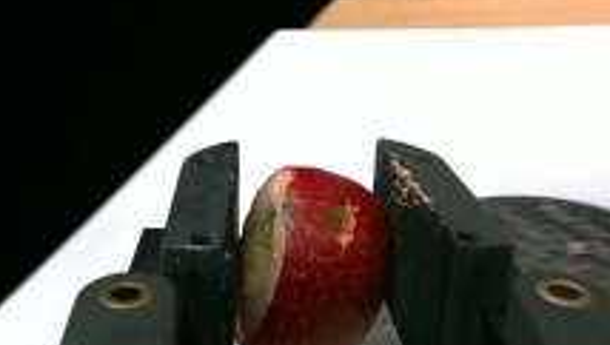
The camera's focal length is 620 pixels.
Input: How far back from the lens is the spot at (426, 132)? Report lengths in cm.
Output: 38.9
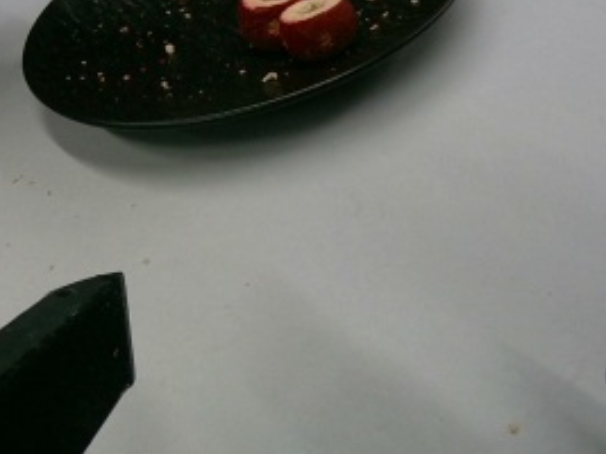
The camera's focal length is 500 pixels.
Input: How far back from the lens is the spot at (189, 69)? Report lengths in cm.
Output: 21.4
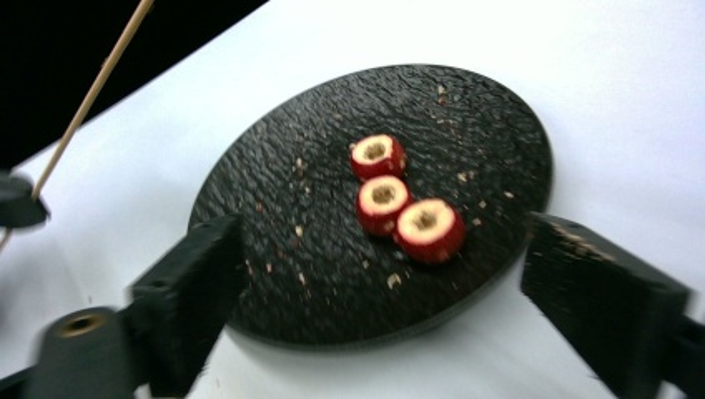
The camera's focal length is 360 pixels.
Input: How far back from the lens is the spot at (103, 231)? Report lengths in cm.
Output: 29.4
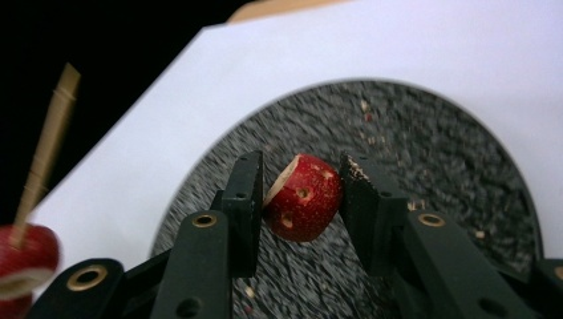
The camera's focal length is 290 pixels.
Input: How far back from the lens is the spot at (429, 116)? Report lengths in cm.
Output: 15.2
